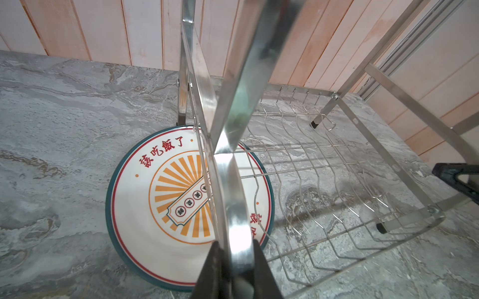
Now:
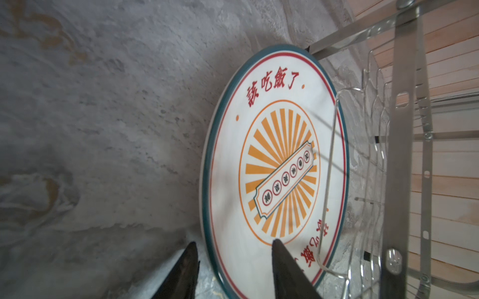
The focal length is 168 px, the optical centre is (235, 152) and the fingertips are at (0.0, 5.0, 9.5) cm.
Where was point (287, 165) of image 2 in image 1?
[196, 186]
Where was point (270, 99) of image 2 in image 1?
[166, 157]
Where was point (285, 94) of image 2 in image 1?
[179, 150]
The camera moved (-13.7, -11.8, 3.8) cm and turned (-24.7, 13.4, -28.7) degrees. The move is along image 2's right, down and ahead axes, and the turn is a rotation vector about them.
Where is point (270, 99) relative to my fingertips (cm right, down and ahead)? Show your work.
Same point in image 1: (166, 157)
Lens distortion: small
With the camera's turn undone = (166, 157) rotated by (24.7, -13.4, 28.7) degrees = (130, 20)
Shift in x = 130 - 270 = -140 px
Pixels from centre = 130 - 235 = -105 px
Depth = (focal length * move right - pixels from centre * move ahead) / shift = (168 * (-13.7) - (-105) * 3.8) / (-140) = (-2301.6 - (-399)) / (-140) = -1902.6 / (-140) = 13.6 cm
Right of the camera ~ 2.9 cm
Down from the camera ~ -4.0 cm
From the fingertips = (right, down, depth) - fingertips = (2.9, -4.0, 13.6) - (0.0, 5.0, 9.5) = (2.9, -9.0, 4.1) cm
Is that point where the fingertips would close? no
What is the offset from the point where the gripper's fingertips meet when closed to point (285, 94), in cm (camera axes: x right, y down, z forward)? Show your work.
Same point in image 1: (179, 150)
Lens distortion: small
With the camera's turn undone = (179, 150) rotated by (24.7, -13.4, 28.7) degrees = (150, 22)
Shift in x = 150 - 285 = -135 px
Pixels from centre = 150 - 235 = -85 px
Depth = (focal length * move right - pixels from centre * move ahead) / shift = (168 * (-13.7) - (-85) * 3.8) / (-135) = (-2301.6 - (-323)) / (-135) = -1978.6 / (-135) = 14.7 cm
Right of the camera ~ 4.4 cm
Down from the camera ~ -4.8 cm
From the fingertips = (right, down, depth) - fingertips = (4.4, -4.8, 14.7) - (0.0, 5.0, 9.5) = (4.4, -9.8, 5.2) cm
Is that point where the fingertips would close? no
